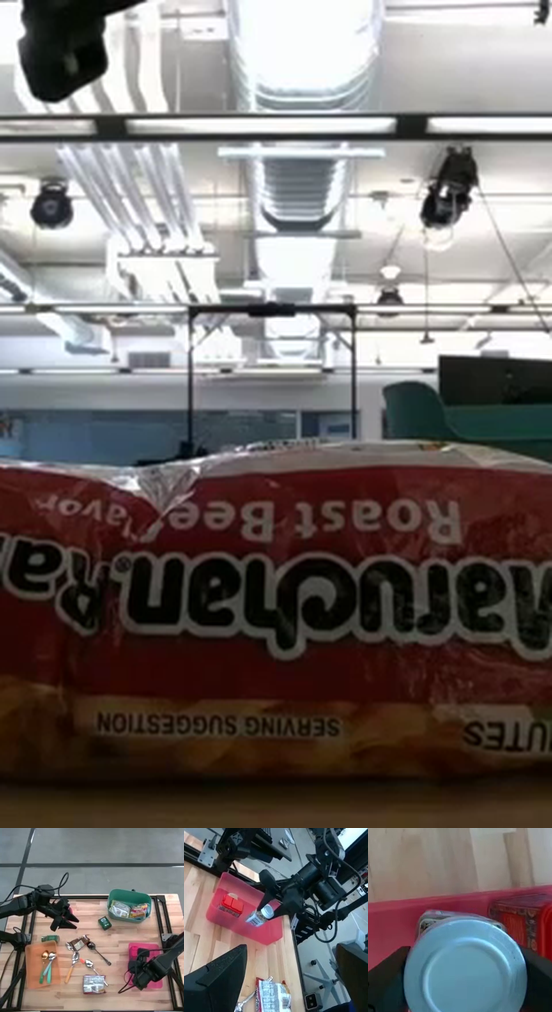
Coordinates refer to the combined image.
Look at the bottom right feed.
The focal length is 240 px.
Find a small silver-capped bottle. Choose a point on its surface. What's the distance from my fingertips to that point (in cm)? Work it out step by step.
Where the fingertips would meet: pixel (465, 958), depth: about 10.9 cm
Small silver-capped bottle: pixel (465, 977), depth: about 8.4 cm
Forward = object depth - fingertip depth = 8.4 - 10.9 = -2.5 cm
Right of the fingertips: about -0.2 cm
Down from the fingertips: about 0.3 cm
Distance = sqrt(forward^2 + right^2 + down^2) = sqrt((-2.5)^2 + (-0.2)^2 + 0.3^2) = 2.5 cm
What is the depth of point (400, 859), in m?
0.197
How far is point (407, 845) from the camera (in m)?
0.197
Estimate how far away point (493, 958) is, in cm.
8.5
